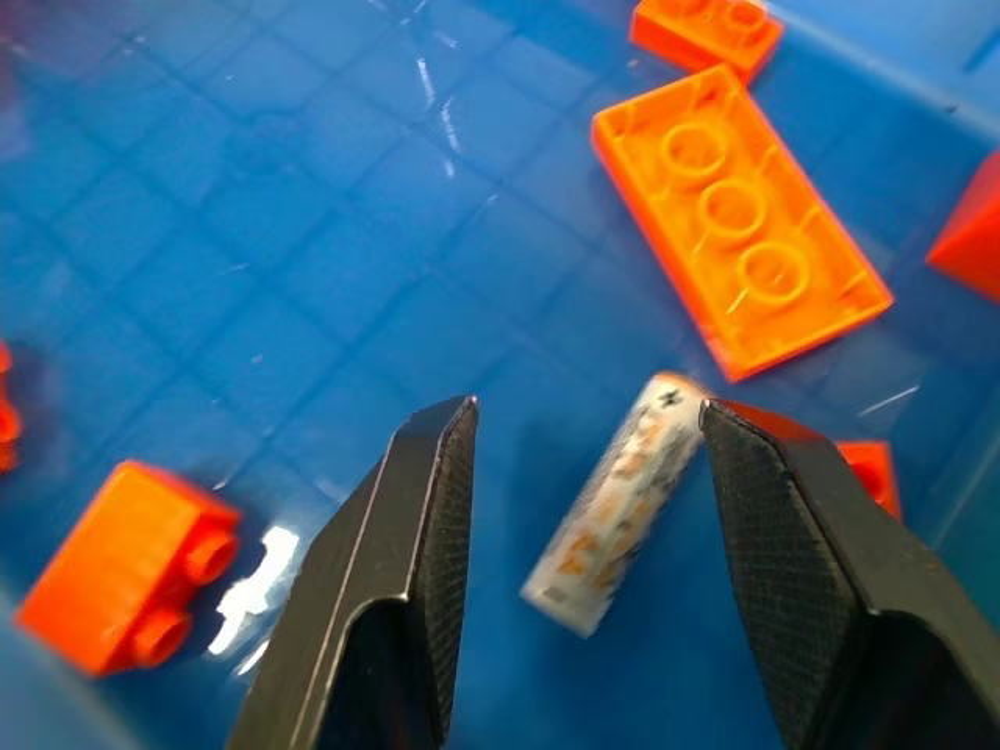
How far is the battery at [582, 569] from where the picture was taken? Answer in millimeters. around 103 mm
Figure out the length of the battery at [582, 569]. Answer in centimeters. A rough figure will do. around 5 cm
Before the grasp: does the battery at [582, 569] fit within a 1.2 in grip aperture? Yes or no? yes
